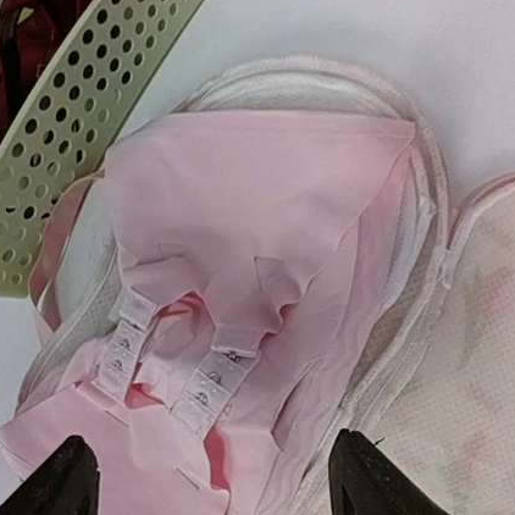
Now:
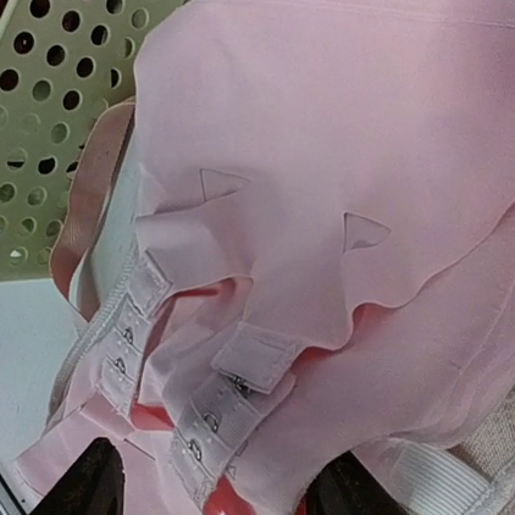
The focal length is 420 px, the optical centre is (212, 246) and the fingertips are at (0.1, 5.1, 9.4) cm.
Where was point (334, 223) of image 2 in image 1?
[250, 263]
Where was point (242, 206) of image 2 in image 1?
[193, 260]
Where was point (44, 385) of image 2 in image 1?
[4, 390]
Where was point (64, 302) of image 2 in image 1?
[32, 316]
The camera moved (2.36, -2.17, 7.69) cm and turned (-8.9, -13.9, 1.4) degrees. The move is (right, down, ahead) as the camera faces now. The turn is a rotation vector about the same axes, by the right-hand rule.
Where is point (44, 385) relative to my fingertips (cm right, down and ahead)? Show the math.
In image 1: (4, 390)
Lens distortion: too large to triangulate
Depth by eye ≈ 22.9 cm
Right of the camera ≈ -10.1 cm
Down from the camera ≈ 8.3 cm
From the fingertips = (right, down, depth) - fingertips = (-10.1, 8.3, 22.9) - (0.1, 5.1, 9.4) = (-10.2, 3.2, 13.5) cm
Between the fingers? no
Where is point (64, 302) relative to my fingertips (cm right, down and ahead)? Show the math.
In image 1: (32, 316)
Lens distortion: too large to triangulate
Depth by eye ≈ 21.8 cm
Right of the camera ≈ -8.1 cm
Down from the camera ≈ 3.0 cm
From the fingertips = (right, down, depth) - fingertips = (-8.1, 3.0, 21.8) - (0.1, 5.1, 9.4) = (-8.2, -2.1, 12.4) cm
Between the fingers? no
